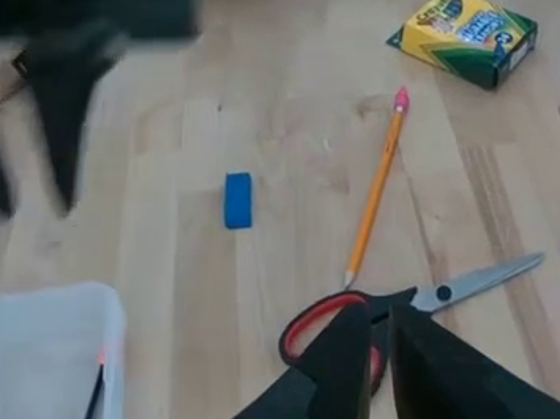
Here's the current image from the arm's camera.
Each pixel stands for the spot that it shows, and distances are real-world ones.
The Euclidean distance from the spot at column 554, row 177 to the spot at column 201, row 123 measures 305 mm.
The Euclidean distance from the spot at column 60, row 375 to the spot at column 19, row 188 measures 188 mm.
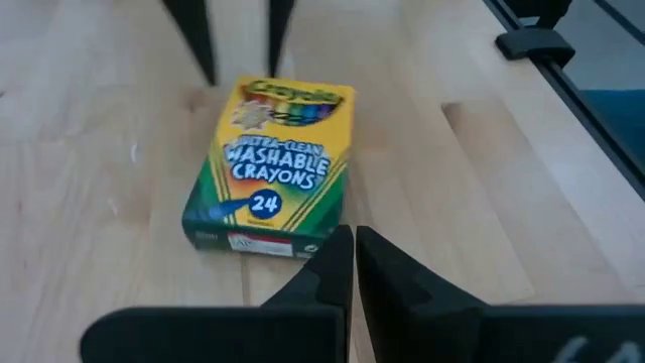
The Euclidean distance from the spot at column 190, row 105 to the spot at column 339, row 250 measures 180 mm.
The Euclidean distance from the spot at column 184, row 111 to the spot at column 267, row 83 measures 65 mm.
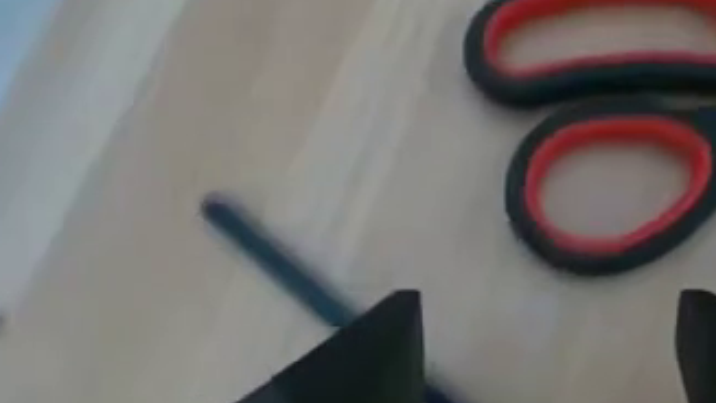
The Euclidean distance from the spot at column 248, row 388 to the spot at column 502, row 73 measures 92 mm.
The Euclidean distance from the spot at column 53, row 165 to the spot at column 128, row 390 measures 59 mm.
